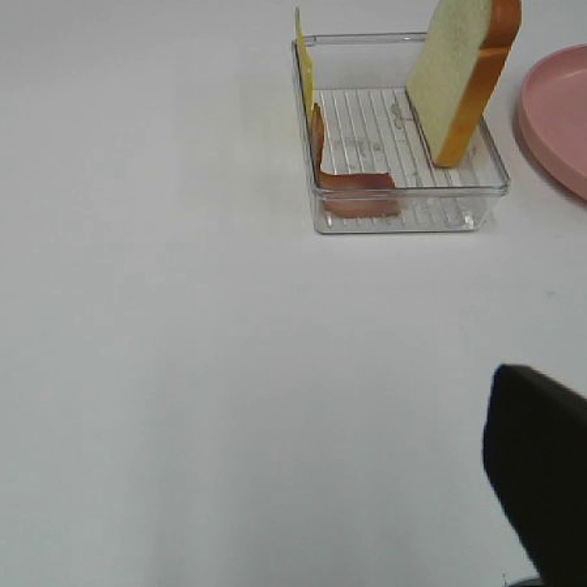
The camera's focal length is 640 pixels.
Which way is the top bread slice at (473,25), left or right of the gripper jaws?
right
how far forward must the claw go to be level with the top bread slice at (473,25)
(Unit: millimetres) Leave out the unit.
373
